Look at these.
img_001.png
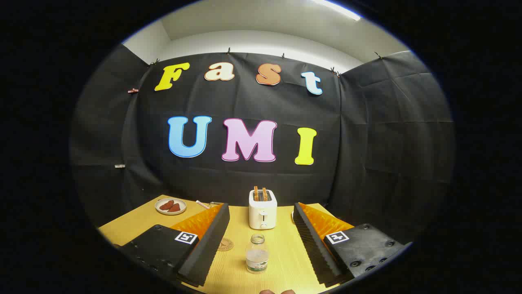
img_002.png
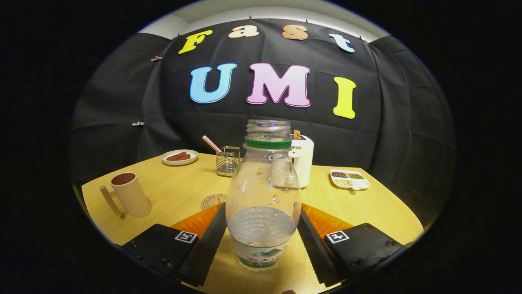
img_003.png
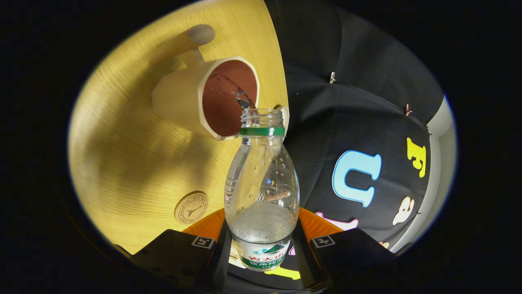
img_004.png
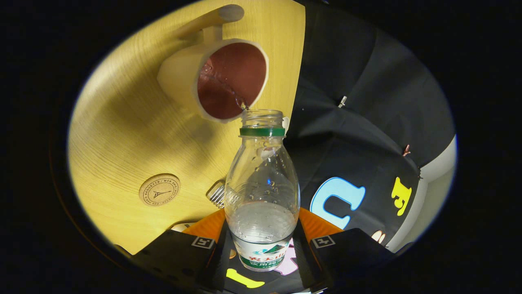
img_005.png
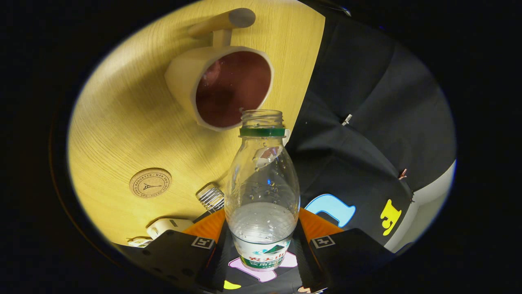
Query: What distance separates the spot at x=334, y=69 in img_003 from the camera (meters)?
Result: roughly 0.649 meters
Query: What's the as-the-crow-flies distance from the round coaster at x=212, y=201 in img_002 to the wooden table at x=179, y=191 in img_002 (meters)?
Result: roughly 0.117 meters
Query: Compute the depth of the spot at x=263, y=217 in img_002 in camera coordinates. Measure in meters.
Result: roughly 0.090 meters
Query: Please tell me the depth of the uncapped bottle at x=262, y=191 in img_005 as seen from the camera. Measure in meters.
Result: roughly 0.088 meters
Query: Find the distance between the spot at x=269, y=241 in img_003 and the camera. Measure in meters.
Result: roughly 0.085 meters
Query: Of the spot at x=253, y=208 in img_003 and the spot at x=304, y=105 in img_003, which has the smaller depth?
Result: the spot at x=253, y=208 in img_003
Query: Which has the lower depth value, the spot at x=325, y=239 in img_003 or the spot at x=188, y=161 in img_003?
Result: the spot at x=325, y=239 in img_003
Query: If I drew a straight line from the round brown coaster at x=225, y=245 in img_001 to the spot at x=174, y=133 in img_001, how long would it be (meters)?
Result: roughly 0.792 meters
